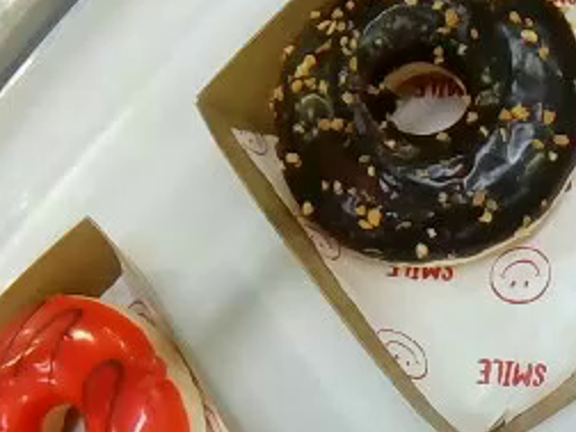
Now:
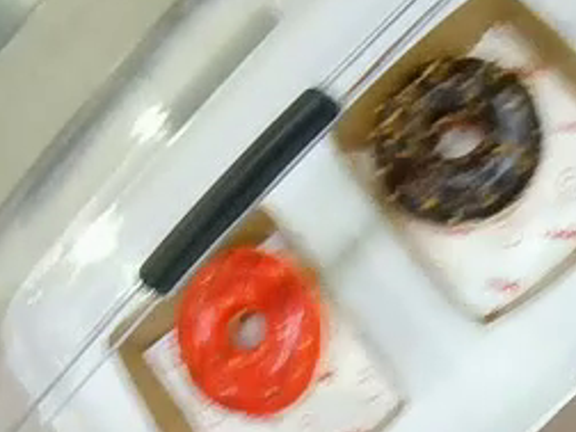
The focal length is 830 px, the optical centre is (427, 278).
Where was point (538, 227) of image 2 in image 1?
out of view
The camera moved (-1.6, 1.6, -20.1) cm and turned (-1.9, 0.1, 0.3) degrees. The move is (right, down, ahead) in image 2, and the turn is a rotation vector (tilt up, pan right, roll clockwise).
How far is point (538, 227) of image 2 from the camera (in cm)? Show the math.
Same point in image 1: out of view, so can't triangulate
Depth ≈ 43.4 cm
